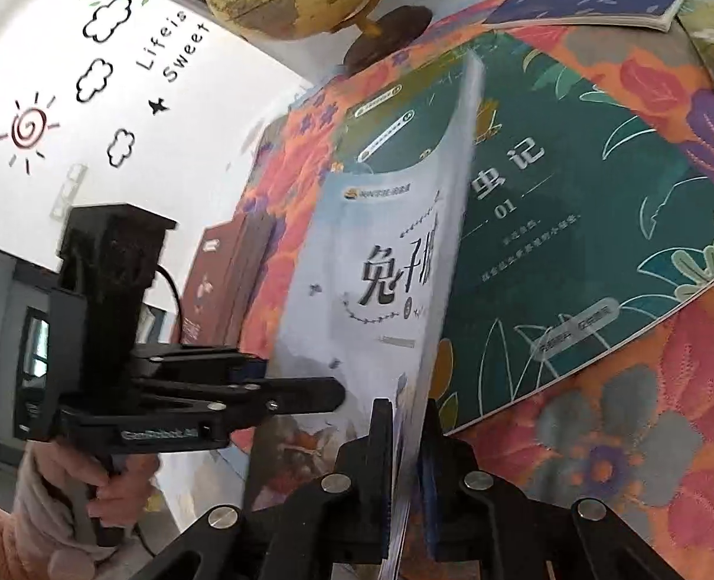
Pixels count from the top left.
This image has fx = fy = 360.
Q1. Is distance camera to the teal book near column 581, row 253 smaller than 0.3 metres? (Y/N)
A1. Y

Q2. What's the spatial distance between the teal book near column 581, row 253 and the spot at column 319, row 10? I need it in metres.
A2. around 0.344 metres

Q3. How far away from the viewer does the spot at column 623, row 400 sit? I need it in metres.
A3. around 0.098 metres

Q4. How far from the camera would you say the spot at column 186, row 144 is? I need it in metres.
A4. around 1.498 metres

